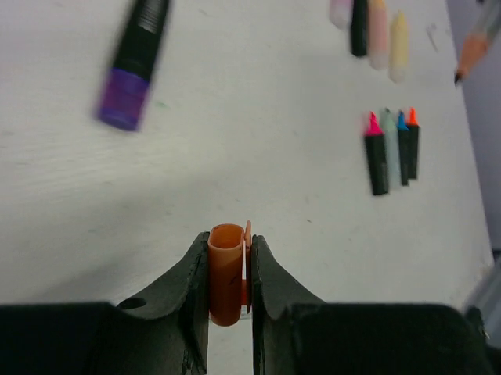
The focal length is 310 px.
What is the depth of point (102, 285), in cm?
18.5
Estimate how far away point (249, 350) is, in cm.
24.6
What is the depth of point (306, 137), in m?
0.30
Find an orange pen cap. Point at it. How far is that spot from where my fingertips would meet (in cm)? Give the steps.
Where the fingertips would meet: pixel (238, 240), depth ≈ 14.8 cm
Orange pen cap: pixel (225, 273), depth ≈ 11.6 cm
Forward = object depth - fingertip depth = 11.6 - 14.8 = -3.2 cm
Right of the fingertips ≈ -0.3 cm
Down from the fingertips ≈ 0.7 cm
Total distance = √(forward² + right² + down²) = √((-3.2)² + (-0.3)² + 0.7²) = 3.3 cm
